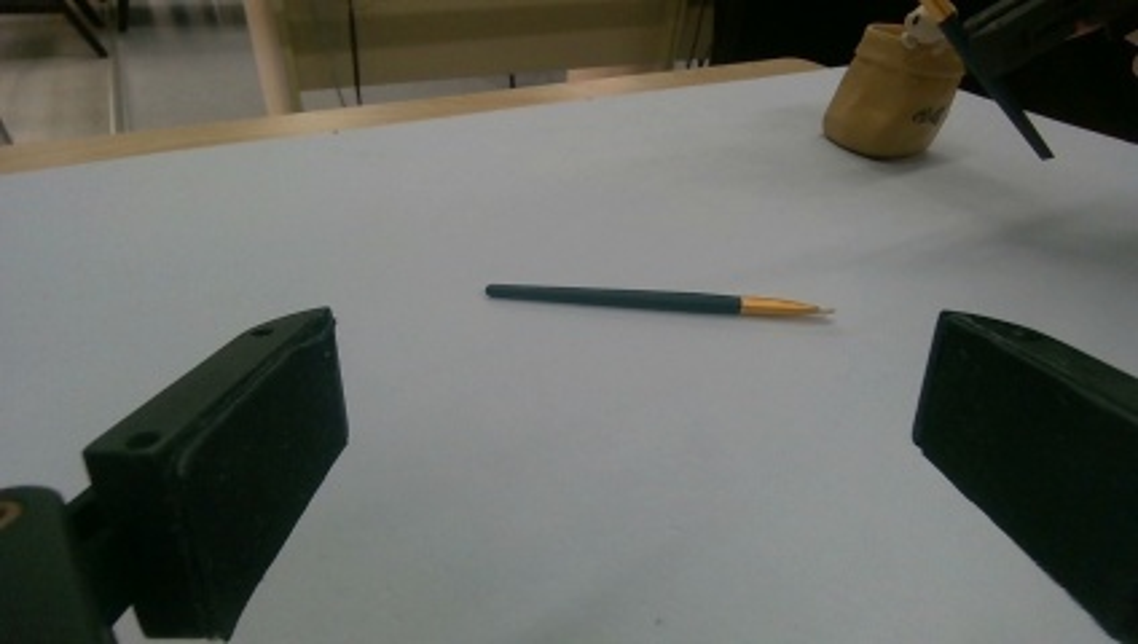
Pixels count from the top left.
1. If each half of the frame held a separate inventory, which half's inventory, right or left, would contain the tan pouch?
right
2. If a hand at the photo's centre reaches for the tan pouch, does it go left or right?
right
